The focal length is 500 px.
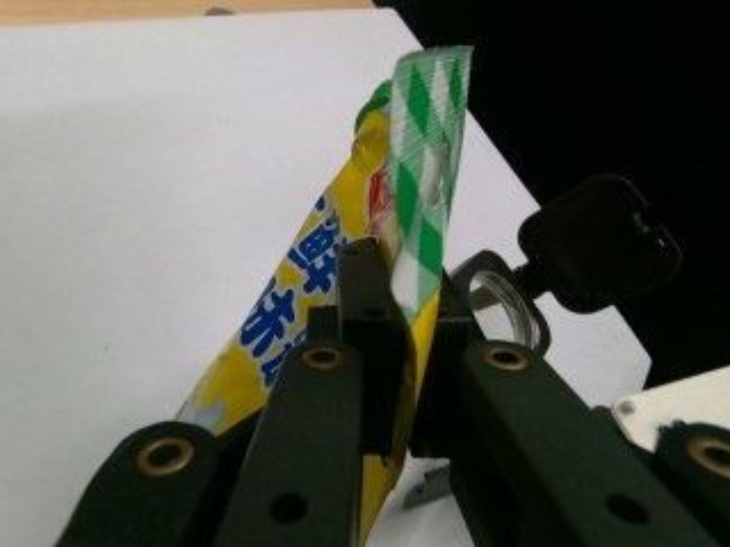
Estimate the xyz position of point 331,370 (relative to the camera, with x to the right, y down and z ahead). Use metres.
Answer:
(-0.005, 0.014, 0.072)

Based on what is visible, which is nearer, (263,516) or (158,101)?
(263,516)

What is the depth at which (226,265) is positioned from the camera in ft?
0.955

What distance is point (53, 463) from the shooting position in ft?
0.650

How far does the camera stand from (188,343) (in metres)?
0.257

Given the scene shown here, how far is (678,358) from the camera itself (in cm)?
115.4

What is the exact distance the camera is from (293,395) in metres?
0.066

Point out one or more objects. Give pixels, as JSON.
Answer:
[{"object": "pouch", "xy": [302, 304]}]

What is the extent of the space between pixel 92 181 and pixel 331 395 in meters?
0.251

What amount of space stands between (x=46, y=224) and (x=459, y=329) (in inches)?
9.21

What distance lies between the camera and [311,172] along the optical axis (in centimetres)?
37.1

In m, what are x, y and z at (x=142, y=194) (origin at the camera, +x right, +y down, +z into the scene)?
(-0.128, -0.045, 0.276)

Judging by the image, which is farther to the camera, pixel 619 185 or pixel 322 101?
pixel 322 101

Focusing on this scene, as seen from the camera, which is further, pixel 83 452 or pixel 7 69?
pixel 7 69

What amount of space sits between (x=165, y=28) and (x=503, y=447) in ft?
1.236

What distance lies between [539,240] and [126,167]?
255 millimetres

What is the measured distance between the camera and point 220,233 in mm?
298

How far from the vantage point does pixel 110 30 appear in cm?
31.1
